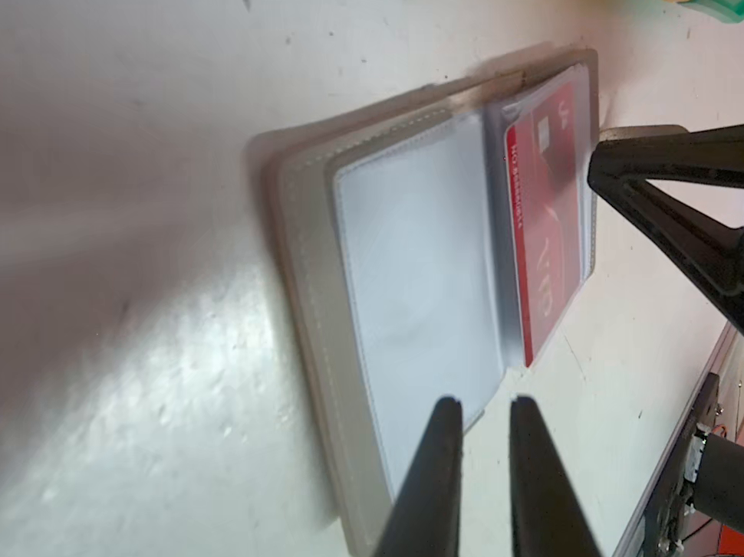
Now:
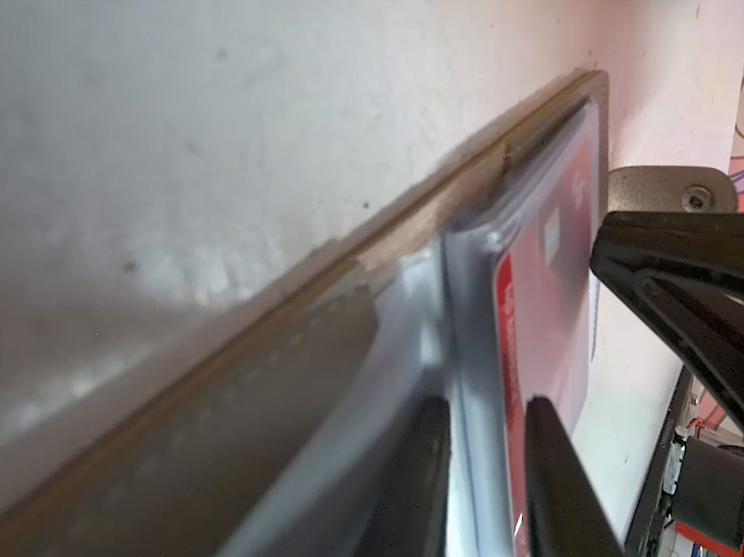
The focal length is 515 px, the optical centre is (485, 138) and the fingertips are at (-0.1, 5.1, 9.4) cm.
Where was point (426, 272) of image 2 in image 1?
[471, 123]
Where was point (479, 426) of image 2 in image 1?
[504, 227]
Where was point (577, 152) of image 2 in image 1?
[561, 87]
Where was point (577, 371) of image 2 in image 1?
[569, 254]
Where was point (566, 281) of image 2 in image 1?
[554, 170]
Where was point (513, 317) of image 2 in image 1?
[517, 168]
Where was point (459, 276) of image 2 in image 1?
[489, 126]
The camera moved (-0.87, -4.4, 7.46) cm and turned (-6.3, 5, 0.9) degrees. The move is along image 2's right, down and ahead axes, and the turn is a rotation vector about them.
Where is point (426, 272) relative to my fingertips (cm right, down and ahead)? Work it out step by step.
Match in image 1: (471, 123)
Lens distortion: small
Corrected for the turn = (471, 123) rotated by (6.3, -5, -0.9) degrees = (425, 66)
Parallax in y = 66 - 272 = -206 px
Pixels from centre = 66 - 138 = -72 px
Depth = (focal length · move down - pixels from centre · move ahead) / parallax = (515 · (-4.4) - (-72) · 7.46) / (-206) = (-2266 - (-537.12)) / (-206) = -1728.88 / (-206) = 8.4 cm
Right of the camera ≈ -1.0 cm
Down from the camera ≈ 2.0 cm
From the fingertips = (right, down, depth) - fingertips = (-1.0, 2.0, 8.4) - (-0.1, 5.1, 9.4) = (-0.9, -3.1, -1.0) cm
Is that point where the fingertips would close? no
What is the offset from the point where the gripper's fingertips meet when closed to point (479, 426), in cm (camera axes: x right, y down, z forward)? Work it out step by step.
Match in image 1: (504, 227)
Lens distortion: small
Corrected for the turn = (504, 227) rotated by (6.3, -5, -0.9) degrees = (460, 170)
Parallax in y = 170 - 426 = -256 px
Pixels from centre = 170 - 138 = 32 px
Depth = (focal length · move down - pixels from centre · move ahead) / parallax = (515 · (-4.4) - 32 · 7.46) / (-256) = (-2266 - 238.72) / (-256) = -2504.72 / (-256) = 9.8 cm
Right of the camera ≈ -0.1 cm
Down from the camera ≈ 5.1 cm
From the fingertips = (right, down, depth) - fingertips = (-0.1, 5.1, 9.8) - (-0.1, 5.1, 9.4) = (0.0, 0.0, 0.4) cm
Is that point where the fingertips would close? yes
